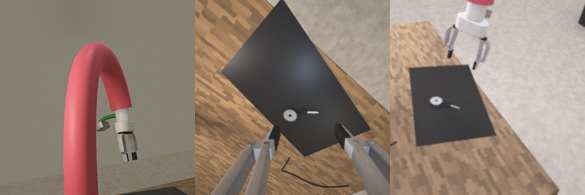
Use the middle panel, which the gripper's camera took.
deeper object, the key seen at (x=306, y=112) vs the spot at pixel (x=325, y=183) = the spot at pixel (x=325, y=183)
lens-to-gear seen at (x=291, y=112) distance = 264 millimeters
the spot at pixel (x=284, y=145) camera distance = 330 millimeters
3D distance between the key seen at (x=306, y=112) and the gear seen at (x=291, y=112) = 37 millimeters
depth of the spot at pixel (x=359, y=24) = 821 millimeters
